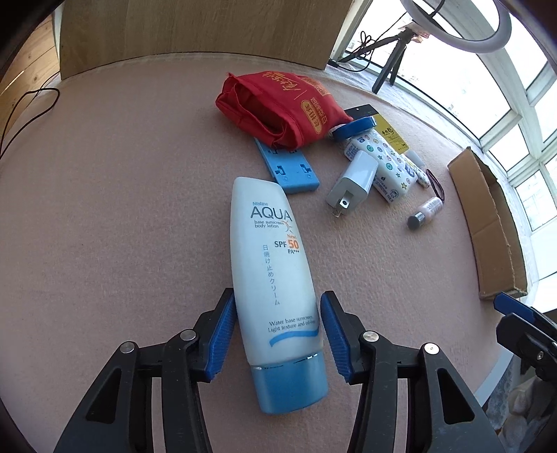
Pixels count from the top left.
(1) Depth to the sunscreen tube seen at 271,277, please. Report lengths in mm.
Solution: About 106 mm.
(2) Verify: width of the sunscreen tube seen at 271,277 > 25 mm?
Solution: yes
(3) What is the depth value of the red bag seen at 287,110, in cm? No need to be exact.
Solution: Its depth is about 15 cm.
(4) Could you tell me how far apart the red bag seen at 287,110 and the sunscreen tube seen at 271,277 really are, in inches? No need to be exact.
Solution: It's about 5 in.
